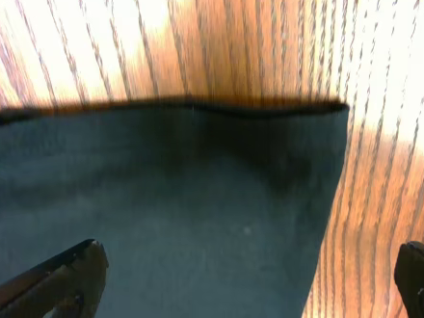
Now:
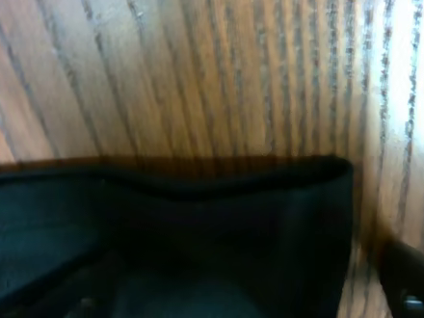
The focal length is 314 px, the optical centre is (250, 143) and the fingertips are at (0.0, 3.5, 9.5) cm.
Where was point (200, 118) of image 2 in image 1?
[256, 71]
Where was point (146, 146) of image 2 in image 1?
[218, 88]
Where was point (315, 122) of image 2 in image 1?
[328, 78]
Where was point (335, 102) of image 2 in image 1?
[341, 66]
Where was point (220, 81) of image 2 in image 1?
[272, 47]
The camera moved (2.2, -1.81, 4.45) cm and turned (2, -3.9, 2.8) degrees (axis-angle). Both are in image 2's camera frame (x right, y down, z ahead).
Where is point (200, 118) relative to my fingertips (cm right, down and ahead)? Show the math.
Same point in image 1: (256, 71)
Lens distortion: small
Corrected for the turn = (256, 71) rotated by (-2, 3.9, -2.8) degrees = (274, 82)
Disparity in x = 274 - 200 = 74 px
Pixels from centre = 274 - 250 = 24 px
Depth = (focal length * move right - pixels from centre * move ahead) / disparity = (314 * 2.2 - 24 * 4.45) / 74 = (690.8 - 106.8) / 74 = 584 / 74 = 7.9 cm
Right of the camera = (x - centre x) * depth / focal length = (200 - 250) * 7.9 / 314 = -1.3 cm
Down from the camera = (y - centre y) * depth / focal length = (118 - 143) * 7.9 / 314 = -0.6 cm
Offset = (right, down, depth) - fingertips = (-1.3, -0.6, 7.9) - (0.0, 3.5, 9.5) = (-1.3, -4.1, -1.6) cm
If I closed now, would that point be between the fingertips? no
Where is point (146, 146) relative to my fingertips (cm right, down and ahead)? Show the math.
Same point in image 1: (218, 88)
Lens distortion: small
Corrected for the turn = (218, 88) rotated by (-2, 3.9, -2.8) degrees = (237, 101)
Disparity in x = 237 - 146 = 91 px
Pixels from centre = 237 - 250 = -13 px
Depth = (focal length * move right - pixels from centre * move ahead) / disparity = (314 * 2.2 - (-13) * 4.45) / 91 = (690.8 - (-57.85)) / 91 = 748.65 / 91 = 8.2 cm
Right of the camera = (x - centre x) * depth / focal length = (146 - 250) * 8.2 / 314 = -2.7 cm
Down from the camera = (y - centre y) * depth / focal length = (146 - 143) * 8.2 / 314 = 0.1 cm
Offset = (right, down, depth) - fingertips = (-2.7, 0.1, 8.2) - (0.0, 3.5, 9.5) = (-2.7, -3.4, -1.3) cm
If I closed now, would that point be between the fingertips? no
